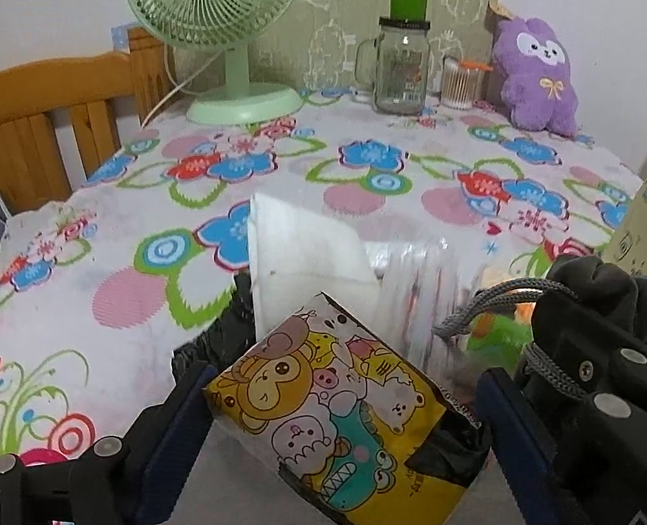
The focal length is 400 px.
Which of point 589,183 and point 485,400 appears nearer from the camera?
point 485,400

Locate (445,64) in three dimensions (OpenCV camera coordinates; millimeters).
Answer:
(191, -318, 561)

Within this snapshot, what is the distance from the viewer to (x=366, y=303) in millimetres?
190

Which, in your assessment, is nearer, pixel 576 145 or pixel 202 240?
pixel 202 240

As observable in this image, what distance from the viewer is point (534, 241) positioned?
0.960 ft

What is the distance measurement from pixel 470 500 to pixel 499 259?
182 millimetres

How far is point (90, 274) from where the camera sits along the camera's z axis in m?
0.262

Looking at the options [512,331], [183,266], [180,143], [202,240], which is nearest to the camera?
[512,331]

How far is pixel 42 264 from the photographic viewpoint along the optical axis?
0.271 metres

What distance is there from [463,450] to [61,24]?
0.859 meters

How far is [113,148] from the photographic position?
2.213 feet

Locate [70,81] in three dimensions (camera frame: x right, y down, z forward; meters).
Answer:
(-0.480, -0.337, 0.579)

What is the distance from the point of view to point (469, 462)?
0.091 meters

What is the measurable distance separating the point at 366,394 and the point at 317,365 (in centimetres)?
1.6

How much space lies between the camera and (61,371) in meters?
0.193

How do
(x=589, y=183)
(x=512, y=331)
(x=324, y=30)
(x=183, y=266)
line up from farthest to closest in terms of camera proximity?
(x=324, y=30) > (x=589, y=183) > (x=183, y=266) > (x=512, y=331)

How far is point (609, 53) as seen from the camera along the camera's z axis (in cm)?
54.9

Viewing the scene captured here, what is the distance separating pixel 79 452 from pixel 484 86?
742 mm

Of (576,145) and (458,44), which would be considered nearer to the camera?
(576,145)

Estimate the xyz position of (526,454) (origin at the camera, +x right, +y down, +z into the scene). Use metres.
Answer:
(0.044, 0.042, 0.071)

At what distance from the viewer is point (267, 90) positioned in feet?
1.831

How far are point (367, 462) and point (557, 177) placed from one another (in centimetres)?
42.2

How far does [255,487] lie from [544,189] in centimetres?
38.0
